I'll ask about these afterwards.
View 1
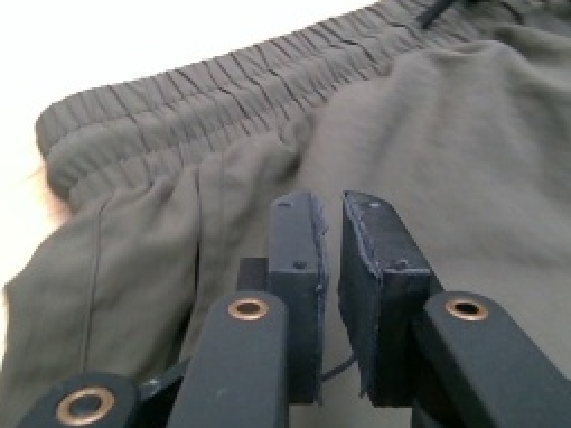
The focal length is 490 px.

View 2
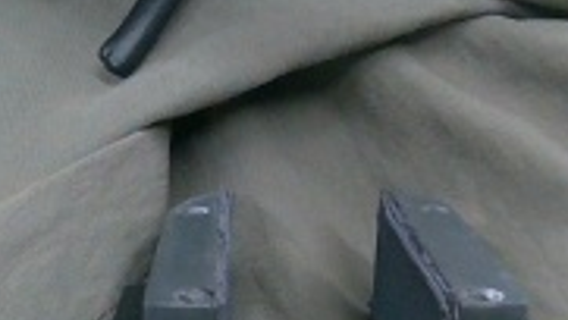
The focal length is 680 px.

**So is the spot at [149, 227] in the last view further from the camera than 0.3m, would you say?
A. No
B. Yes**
A

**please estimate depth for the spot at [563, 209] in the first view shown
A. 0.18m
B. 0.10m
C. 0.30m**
A

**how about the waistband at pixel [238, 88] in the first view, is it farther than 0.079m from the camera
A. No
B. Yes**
B

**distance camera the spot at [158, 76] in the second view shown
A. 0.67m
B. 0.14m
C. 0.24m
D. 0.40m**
B

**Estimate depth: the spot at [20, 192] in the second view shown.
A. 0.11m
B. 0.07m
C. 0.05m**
A

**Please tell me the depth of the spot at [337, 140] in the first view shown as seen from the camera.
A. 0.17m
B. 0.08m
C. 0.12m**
A

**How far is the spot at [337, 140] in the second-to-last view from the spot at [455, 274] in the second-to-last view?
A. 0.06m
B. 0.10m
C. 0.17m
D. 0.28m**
A

